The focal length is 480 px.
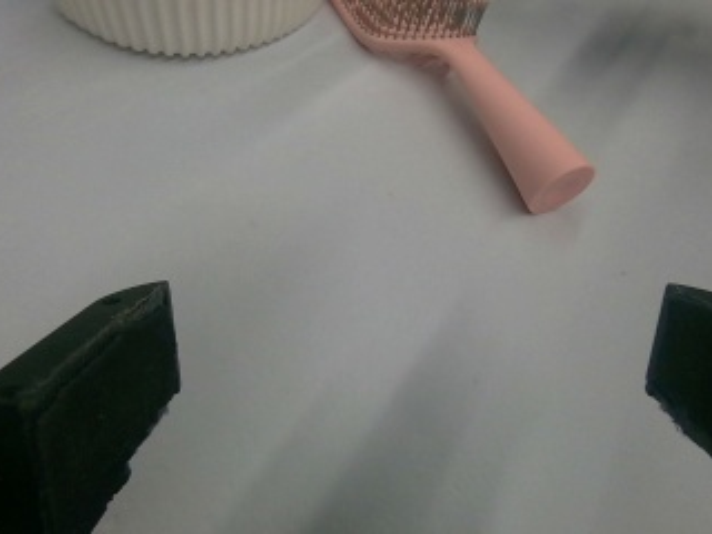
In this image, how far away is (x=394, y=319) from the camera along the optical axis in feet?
0.572

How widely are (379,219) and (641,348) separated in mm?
115

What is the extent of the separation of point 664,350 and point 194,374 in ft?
0.417

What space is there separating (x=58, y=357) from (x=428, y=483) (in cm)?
11.2

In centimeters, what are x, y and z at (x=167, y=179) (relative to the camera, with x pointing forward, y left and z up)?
(19.5, 7.5, 3.5)

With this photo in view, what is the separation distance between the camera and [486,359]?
171 millimetres

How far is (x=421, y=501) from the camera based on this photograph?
0.140 meters

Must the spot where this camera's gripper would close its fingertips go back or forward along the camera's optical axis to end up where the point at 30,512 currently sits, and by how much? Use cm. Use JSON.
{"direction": "back", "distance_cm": 5.5}

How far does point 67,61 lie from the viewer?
225mm

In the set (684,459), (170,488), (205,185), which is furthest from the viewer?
(205,185)

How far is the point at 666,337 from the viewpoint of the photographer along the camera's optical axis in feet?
0.255

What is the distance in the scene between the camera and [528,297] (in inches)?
7.45

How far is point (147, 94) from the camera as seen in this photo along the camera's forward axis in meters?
0.221

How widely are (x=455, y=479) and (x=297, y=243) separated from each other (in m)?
0.099

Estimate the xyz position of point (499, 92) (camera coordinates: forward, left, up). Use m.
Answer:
(0.223, -0.067, 0.081)

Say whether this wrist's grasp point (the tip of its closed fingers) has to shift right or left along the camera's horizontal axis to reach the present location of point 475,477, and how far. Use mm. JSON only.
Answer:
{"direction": "right", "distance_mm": 24}

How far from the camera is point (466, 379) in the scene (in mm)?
165

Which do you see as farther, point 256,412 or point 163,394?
point 256,412

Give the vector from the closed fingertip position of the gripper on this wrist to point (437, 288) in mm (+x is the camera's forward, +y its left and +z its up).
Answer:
(72, -18, -1)

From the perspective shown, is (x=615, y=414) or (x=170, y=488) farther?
(x=615, y=414)

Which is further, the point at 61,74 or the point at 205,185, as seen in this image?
the point at 61,74

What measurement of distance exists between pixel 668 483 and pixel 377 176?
15.7 centimetres

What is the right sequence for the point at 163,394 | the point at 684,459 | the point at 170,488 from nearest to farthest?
the point at 163,394
the point at 170,488
the point at 684,459

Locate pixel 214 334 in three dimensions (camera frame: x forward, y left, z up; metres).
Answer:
(0.161, 0.047, -0.022)

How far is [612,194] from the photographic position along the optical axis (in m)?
0.234

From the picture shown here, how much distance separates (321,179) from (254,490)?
0.125 meters

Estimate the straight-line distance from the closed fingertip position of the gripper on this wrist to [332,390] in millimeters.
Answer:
57
